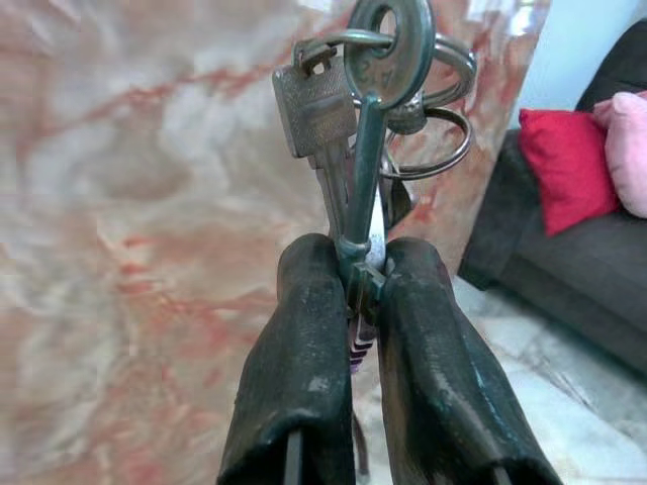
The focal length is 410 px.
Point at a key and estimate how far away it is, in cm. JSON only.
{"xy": [315, 101], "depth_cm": 8.8}
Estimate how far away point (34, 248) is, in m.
0.27
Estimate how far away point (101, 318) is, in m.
0.33
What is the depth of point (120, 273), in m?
0.32
